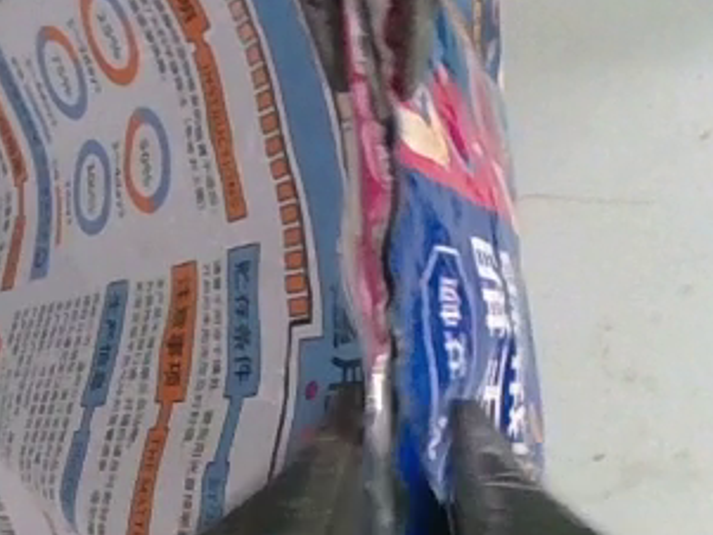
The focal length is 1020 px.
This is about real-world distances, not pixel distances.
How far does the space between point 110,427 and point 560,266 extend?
22.9cm

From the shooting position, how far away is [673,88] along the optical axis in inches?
16.72

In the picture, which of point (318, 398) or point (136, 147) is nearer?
point (318, 398)

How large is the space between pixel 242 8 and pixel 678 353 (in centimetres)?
27.2

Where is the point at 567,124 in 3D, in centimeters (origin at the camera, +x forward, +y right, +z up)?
(42.5, 8.9, 6.0)

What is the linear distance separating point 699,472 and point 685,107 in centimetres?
15.2

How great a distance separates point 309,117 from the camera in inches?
7.52

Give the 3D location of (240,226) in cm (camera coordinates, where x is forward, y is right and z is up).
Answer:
(20.8, -2.3, 0.8)

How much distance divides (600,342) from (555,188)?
0.067 m

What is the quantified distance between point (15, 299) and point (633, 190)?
251mm

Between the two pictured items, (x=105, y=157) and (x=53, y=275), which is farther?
(x=53, y=275)

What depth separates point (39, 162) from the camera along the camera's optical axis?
0.282 m

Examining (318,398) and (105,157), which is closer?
(318,398)

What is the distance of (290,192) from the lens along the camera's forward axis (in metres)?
0.194

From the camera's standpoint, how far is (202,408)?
0.700 ft

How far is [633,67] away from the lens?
42.7 centimetres

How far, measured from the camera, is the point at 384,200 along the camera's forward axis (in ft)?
0.450

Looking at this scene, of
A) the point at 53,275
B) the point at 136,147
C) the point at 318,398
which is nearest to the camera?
the point at 318,398

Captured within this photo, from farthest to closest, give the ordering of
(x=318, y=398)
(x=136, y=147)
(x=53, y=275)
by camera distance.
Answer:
1. (x=53, y=275)
2. (x=136, y=147)
3. (x=318, y=398)

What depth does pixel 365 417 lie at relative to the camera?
128 millimetres

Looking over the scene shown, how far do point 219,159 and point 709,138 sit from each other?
10.81 inches

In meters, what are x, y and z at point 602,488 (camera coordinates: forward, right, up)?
(0.407, 0.101, -0.090)

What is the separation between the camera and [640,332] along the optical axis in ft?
1.358
